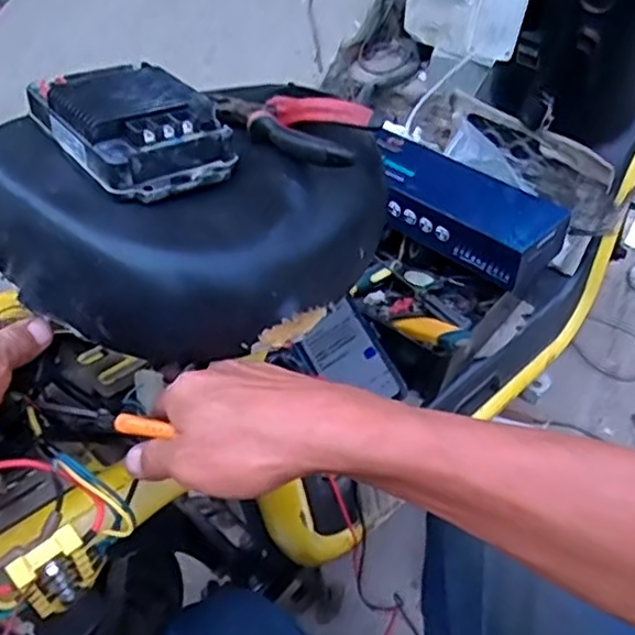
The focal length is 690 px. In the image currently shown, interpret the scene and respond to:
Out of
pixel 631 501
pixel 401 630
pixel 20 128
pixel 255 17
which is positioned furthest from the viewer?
pixel 255 17

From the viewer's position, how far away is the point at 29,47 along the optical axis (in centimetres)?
194.0

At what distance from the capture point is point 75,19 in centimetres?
195.3

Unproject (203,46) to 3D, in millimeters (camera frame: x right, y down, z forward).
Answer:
(-323, -765, 1954)

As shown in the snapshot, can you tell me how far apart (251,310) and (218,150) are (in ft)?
0.361

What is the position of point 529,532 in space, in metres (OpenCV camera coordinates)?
(0.104, 0.105, 0.337)

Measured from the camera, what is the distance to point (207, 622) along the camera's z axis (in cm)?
55.5

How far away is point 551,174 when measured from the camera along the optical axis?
2.981 feet

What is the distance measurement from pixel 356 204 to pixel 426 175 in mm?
381

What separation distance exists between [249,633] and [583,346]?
0.947m

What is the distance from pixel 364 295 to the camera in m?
0.850

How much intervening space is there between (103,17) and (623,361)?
1.642m

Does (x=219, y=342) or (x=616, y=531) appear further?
(x=219, y=342)

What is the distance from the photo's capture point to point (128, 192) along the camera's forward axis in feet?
1.385

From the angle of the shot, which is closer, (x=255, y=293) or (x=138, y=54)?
(x=255, y=293)

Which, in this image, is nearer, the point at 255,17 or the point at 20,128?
the point at 20,128

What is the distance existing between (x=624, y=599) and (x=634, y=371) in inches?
40.63

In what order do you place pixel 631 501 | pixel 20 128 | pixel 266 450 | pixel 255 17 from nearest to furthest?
pixel 631 501, pixel 266 450, pixel 20 128, pixel 255 17

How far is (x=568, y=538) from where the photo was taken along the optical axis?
0.330m

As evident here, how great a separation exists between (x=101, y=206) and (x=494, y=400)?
0.626 meters

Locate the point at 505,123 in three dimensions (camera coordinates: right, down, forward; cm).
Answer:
(24.8, -25.5, 90.9)

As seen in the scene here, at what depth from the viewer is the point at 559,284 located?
0.956 meters

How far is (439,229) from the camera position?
813mm
